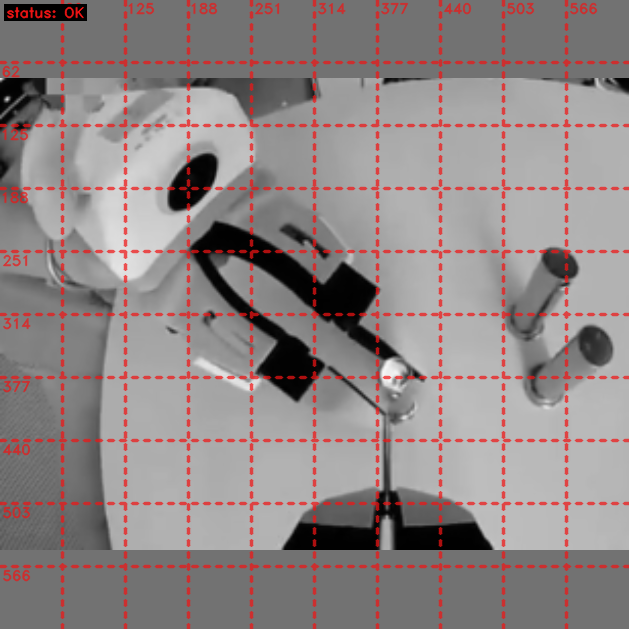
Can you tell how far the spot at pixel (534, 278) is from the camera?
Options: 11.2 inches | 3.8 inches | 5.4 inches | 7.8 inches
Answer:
5.4 inches
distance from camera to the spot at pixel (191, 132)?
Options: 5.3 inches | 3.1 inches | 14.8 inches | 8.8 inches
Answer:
3.1 inches
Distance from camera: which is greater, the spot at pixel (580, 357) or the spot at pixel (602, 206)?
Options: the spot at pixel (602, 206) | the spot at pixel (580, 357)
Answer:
the spot at pixel (602, 206)
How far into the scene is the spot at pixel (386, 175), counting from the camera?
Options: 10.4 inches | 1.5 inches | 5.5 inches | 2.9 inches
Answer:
10.4 inches
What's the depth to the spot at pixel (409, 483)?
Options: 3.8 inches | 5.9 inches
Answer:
5.9 inches
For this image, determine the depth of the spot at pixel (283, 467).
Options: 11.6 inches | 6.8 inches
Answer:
6.8 inches
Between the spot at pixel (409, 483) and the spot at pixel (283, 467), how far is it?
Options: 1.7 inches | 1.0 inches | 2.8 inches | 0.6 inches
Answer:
2.8 inches
